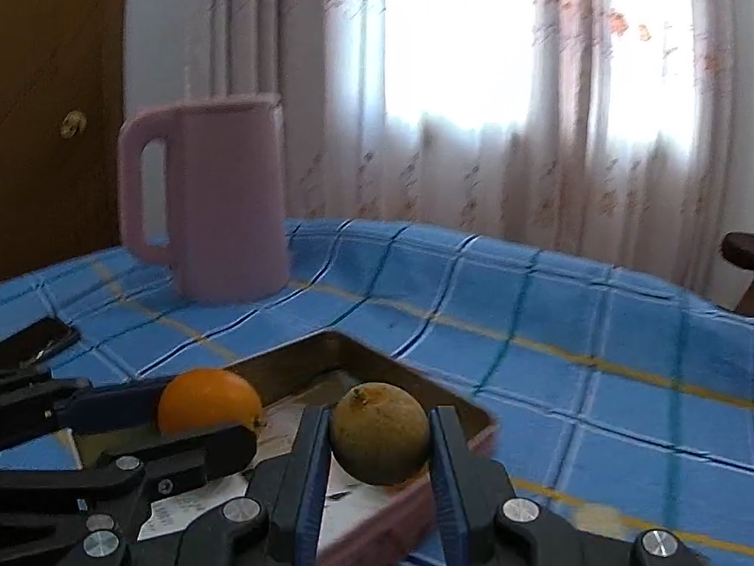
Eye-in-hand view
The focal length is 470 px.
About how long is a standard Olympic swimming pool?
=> An Olympic swimming pool is 50 metres long.
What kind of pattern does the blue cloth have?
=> A plaid of crossing lines
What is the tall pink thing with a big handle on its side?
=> It is a pitcher.
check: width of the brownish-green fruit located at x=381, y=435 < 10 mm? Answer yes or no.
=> No.
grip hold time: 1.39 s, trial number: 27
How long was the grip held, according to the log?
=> 1.39 s
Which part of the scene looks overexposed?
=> The window behind the curtains
